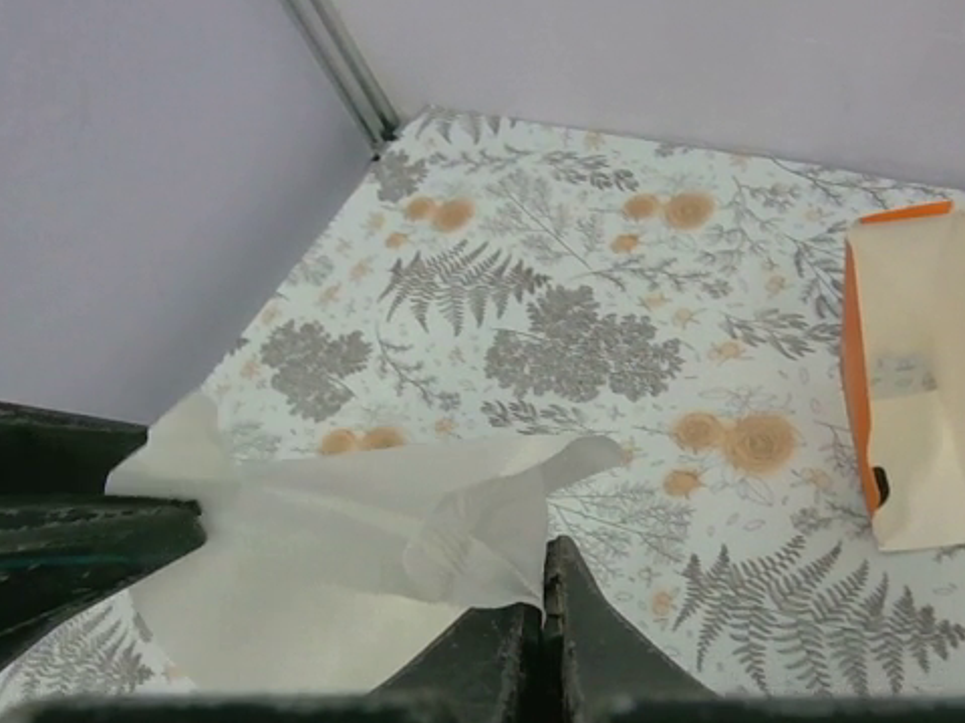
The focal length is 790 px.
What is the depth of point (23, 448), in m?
0.14
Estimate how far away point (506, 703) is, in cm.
7.5
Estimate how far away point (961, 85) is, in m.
0.50
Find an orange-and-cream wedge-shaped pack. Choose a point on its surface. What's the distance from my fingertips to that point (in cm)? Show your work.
Where the fingertips would meet: at (541, 555), depth ≈ 14.9 cm
Orange-and-cream wedge-shaped pack: at (929, 337), depth ≈ 45.9 cm
Ahead = object depth − fingertip depth = 45.9 − 14.9 = 31.0 cm
Right of the fingertips ≈ 22.2 cm
Down from the fingertips ≈ -9.0 cm
Distance = √(ahead² + right² + down²) = √(31.0² + 22.2² + (-9.0)²) = 39.2 cm
